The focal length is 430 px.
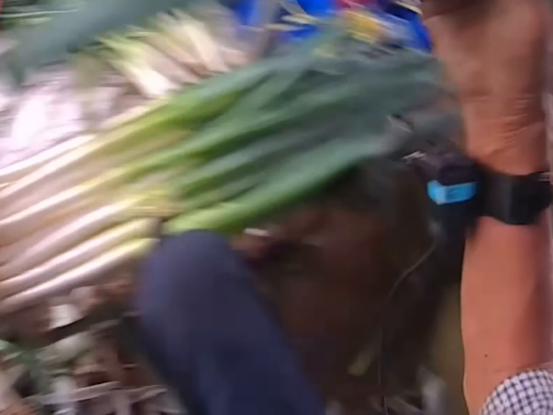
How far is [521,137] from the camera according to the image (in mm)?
249

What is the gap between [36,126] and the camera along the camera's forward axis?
0.96 meters

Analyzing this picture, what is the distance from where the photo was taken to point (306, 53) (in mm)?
804

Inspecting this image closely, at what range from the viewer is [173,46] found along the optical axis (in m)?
1.03

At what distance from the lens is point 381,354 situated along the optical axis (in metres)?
0.89
